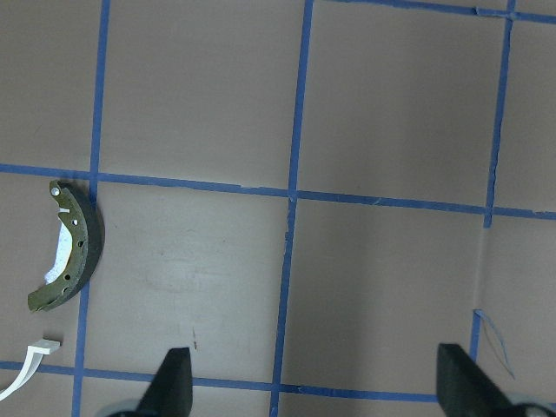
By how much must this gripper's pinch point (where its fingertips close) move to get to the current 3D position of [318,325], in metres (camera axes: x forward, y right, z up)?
(0.332, 0.034, -0.083)

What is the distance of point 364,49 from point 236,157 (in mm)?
201

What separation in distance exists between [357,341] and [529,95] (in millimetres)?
366

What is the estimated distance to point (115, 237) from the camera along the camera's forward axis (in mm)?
485

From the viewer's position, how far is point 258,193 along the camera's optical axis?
486mm

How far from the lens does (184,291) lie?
1.602 feet

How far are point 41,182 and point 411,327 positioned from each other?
48.1cm

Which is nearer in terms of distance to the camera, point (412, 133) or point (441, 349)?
point (441, 349)

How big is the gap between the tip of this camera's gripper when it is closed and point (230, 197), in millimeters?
341

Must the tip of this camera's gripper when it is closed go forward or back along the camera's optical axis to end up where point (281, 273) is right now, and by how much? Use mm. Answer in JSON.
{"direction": "forward", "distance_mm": 329}

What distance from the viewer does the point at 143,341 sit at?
0.49 m

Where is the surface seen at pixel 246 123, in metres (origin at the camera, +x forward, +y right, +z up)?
(0.483, -0.041, 0.104)

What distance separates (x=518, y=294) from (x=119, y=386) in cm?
50.2

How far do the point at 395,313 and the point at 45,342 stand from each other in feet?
1.39

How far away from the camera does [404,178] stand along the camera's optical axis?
48.8 cm

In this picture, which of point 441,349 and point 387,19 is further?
point 387,19

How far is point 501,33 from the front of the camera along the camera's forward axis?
485mm

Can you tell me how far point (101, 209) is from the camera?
0.48 m

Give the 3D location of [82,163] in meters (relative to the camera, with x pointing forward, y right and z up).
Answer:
(0.481, -0.237, 0.055)

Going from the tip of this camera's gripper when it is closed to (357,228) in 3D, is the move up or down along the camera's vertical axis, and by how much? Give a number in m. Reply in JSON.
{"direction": "up", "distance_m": 0.036}

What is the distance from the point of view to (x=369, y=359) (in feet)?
1.62

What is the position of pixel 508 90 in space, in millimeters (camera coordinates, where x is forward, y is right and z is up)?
(487, 277, 145)

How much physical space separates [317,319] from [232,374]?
124mm

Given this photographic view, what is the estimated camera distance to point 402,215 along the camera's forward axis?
0.49 meters
